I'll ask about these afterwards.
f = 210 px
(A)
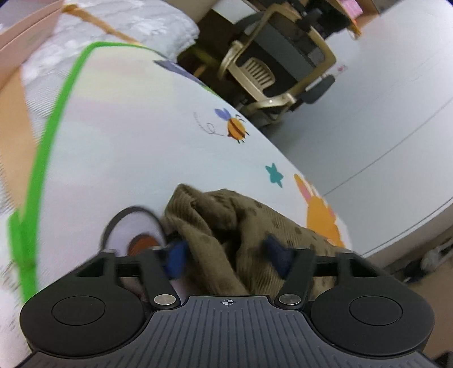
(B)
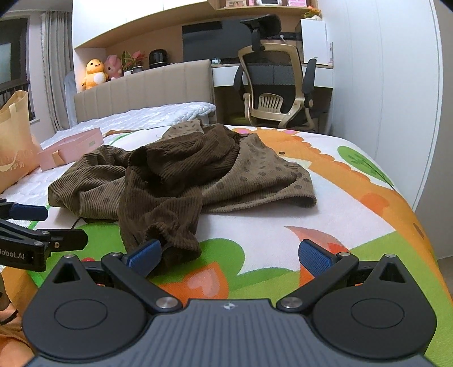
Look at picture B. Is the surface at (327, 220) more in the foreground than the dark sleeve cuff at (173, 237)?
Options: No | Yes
No

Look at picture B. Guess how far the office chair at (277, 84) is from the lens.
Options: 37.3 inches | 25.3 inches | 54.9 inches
54.9 inches

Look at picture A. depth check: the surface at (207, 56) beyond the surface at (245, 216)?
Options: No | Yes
Yes

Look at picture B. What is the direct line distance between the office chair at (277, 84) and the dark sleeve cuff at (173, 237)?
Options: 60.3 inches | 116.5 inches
60.3 inches

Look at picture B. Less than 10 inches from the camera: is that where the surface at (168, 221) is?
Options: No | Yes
Yes

